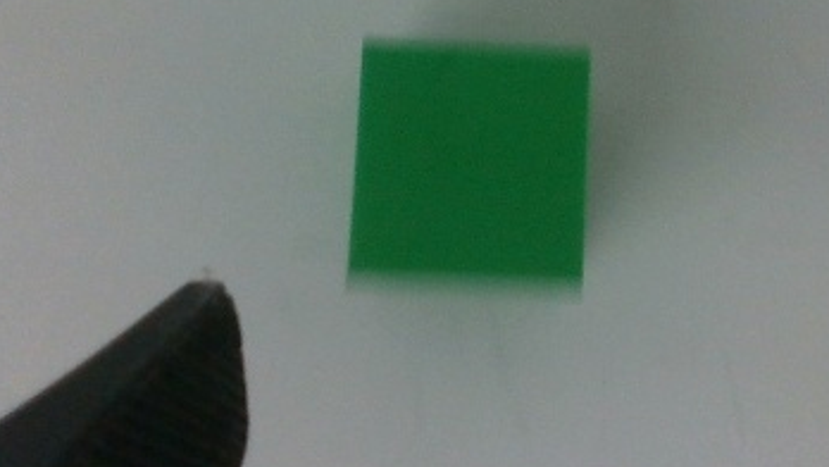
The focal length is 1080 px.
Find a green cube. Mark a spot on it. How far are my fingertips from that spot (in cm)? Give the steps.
Where the fingertips would meet: at (567, 370), depth ≈ 11.9 cm
Green cube: at (472, 108), depth ≈ 23.2 cm
Forward = object depth - fingertip depth = 23.2 - 11.9 = 11.3 cm
Right of the fingertips ≈ -1.4 cm
Down from the fingertips ≈ -2.6 cm
Total distance = √(forward² + right² + down²) = √(11.3² + (-1.4)² + (-2.6)²) = 11.7 cm
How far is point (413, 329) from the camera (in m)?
0.271
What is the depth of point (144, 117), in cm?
27.3
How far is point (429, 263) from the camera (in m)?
0.228
